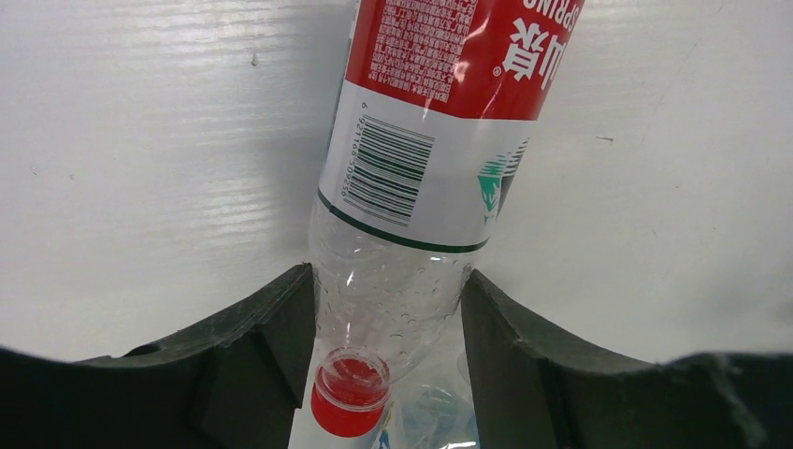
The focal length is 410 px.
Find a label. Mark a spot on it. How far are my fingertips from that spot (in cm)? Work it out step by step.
Where the fingertips would meet: pixel (389, 274), depth ≈ 14.9 cm
Label: pixel (453, 65), depth ≈ 10.2 cm
Ahead = object depth − fingertip depth = 10.2 − 14.9 = -4.7 cm
Right of the fingertips ≈ 1.8 cm
Down from the fingertips ≈ -5.8 cm
Total distance = √(ahead² + right² + down²) = √((-4.7)² + 1.8² + (-5.8)²) = 7.7 cm
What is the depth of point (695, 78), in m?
0.18
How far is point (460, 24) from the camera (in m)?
0.10
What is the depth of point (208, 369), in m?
0.07
